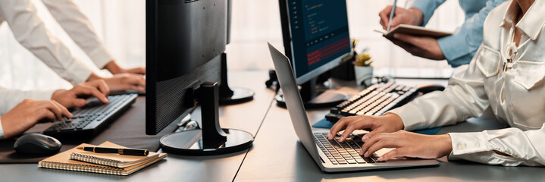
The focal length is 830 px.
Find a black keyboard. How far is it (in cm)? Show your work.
Pixel: (92, 117)
Opposite edges: (45, 134), (137, 95)
Size in pixels = √((137 - 45)² + (134 - 95)²) = 100 px
Real size ≈ 22.4 cm
Depth = focal length · real size / size in pixels = 830 · 22.4 / 100 = 185.9 cm
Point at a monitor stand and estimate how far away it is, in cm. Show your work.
Pixel: (208, 131)
Opposite edges: (162, 149), (245, 131)
Size in pixels = √((245 - 162)² + (149 - 131)²) = 85 px
Real size ≈ 16.9 cm
Depth = focal length · real size / size in pixels = 830 · 16.9 / 85 = 165.0 cm
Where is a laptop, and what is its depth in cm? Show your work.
Pixel: (320, 142)
Opposite edges: (268, 46), (435, 164)
Size in pixels = √((435 - 268)² + (164 - 46)²) = 204 px
Real size ≈ 37.4 cm
Depth = focal length · real size / size in pixels = 830 · 37.4 / 204 = 152.2 cm
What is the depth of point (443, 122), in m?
1.840
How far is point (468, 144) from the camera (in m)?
1.539
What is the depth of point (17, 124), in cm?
174.9
